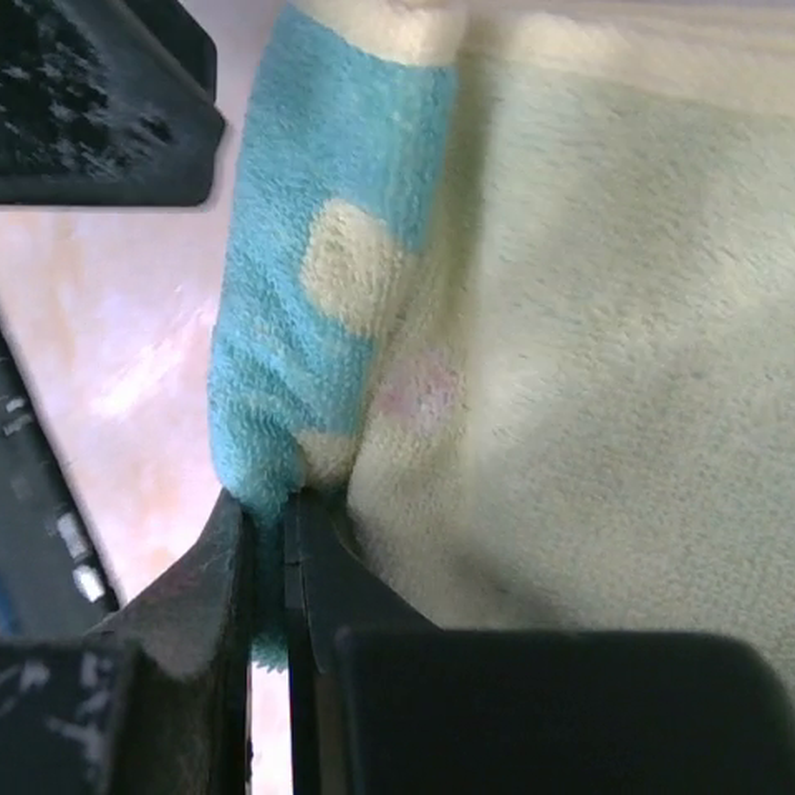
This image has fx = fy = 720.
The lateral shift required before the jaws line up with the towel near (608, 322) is 0.051 metres right.
